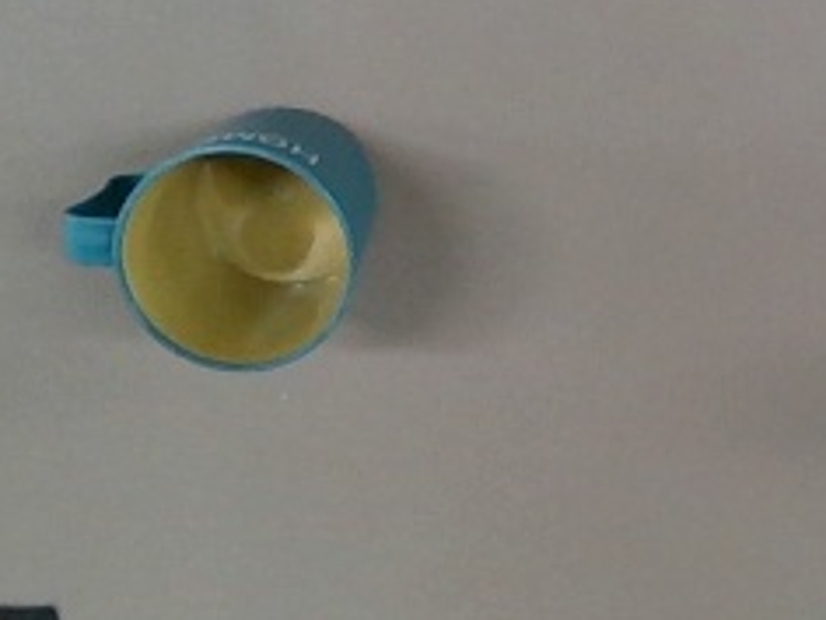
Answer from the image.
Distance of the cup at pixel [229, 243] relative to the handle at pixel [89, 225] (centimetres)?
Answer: approx. 9.0 centimeters
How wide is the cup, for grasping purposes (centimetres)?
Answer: approx. 10.2 centimeters
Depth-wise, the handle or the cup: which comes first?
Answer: the handle
